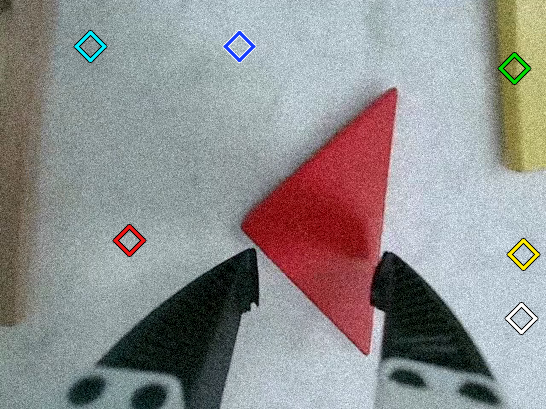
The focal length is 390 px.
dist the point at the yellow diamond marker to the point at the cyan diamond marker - 17.2 centimeters
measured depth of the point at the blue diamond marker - 13.2 centimeters
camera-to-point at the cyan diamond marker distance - 13.3 centimeters
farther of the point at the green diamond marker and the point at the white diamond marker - the point at the white diamond marker
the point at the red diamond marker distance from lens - 14.7 centimeters
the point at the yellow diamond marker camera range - 14.5 centimeters
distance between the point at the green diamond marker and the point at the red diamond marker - 14.6 centimeters
